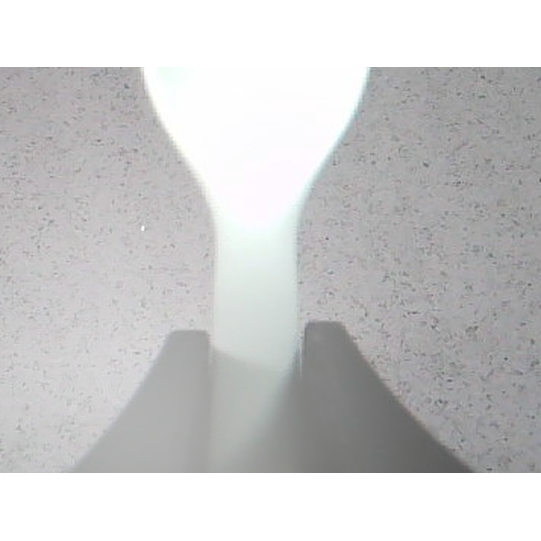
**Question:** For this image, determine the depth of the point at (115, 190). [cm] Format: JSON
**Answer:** {"answer_cm": 45.0}

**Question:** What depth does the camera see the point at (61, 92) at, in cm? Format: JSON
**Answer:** {"answer_cm": 48.0}

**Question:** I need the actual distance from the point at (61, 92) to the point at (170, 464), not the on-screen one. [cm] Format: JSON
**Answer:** {"answer_cm": 44.0}

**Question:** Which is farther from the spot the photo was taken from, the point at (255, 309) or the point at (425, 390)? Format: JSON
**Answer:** {"answer": "point at (425, 390)"}

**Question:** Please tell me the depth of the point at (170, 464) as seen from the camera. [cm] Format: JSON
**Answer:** {"answer_cm": 8.1}

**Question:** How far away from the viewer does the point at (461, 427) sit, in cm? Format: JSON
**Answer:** {"answer_cm": 40.1}

